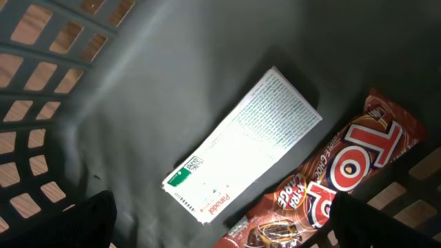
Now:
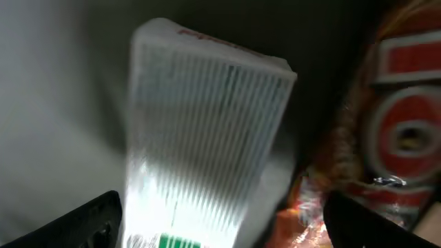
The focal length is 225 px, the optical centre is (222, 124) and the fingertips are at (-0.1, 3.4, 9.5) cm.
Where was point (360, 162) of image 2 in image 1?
[324, 173]
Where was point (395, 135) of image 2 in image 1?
[344, 165]
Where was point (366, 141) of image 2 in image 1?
[331, 164]
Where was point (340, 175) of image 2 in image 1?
[314, 176]
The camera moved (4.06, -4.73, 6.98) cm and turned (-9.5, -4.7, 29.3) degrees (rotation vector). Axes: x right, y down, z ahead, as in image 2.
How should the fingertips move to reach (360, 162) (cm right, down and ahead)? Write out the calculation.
Match in image 1: (324, 173)
Lens distortion: small
With the camera's turn undone = (324, 173) rotated by (9.5, 4.7, -29.3) degrees = (348, 75)
Disparity in y = 75 − 162 = -87 px
Pixels from centre = 75 − 124 = -49 px
Depth = (focal length × move down − pixels from centre × move ahead) ÷ disparity = (225 × (-4.73) − (-49) × 6.98) ÷ (-87) = (-1064.25 − (-342.02)) ÷ (-87) = -722.23 ÷ (-87) = 8.3 cm
Right of the camera = (x − centre x) × depth ÷ focal length = (360 − 222) × 8.3 ÷ 225 = 5.1 cm
Down from the camera = (y − centre y) × depth ÷ focal length = (162 − 124) × 8.3 ÷ 225 = 1.4 cm
From the fingertips = (right, down, depth) − fingertips = (5.1, 1.4, 8.3) − (-0.1, 3.4, 9.5) = (5.2, -2.0, -1.2) cm
Would closing now pinch that exact spot? no
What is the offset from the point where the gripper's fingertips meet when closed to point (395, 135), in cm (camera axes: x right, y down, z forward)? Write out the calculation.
Match in image 1: (344, 165)
Lens distortion: small
With the camera's turn undone = (344, 165) rotated by (9.5, 4.7, -29.3) degrees = (365, 57)
Disparity in y = 57 − 135 = -78 px
Pixels from centre = 57 − 124 = -67 px
Depth = (focal length × move down − pixels from centre × move ahead) ÷ disparity = (225 × (-4.73) − (-67) × 6.98) ÷ (-78) = (-1064.25 − (-467.66)) ÷ (-78) = -596.59 ÷ (-78) = 7.6 cm
Right of the camera = (x − centre x) × depth ÷ focal length = (395 − 222) × 7.6 ÷ 225 = 5.8 cm
Down from the camera = (y − centre y) × depth ÷ focal length = (135 − 124) × 7.6 ÷ 225 = 0.4 cm
From the fingertips = (right, down, depth) − fingertips = (5.8, 0.4, 7.6) − (-0.1, 3.4, 9.5) = (5.9, -3.0, -1.9) cm
Would closing now pinch that exact spot? no
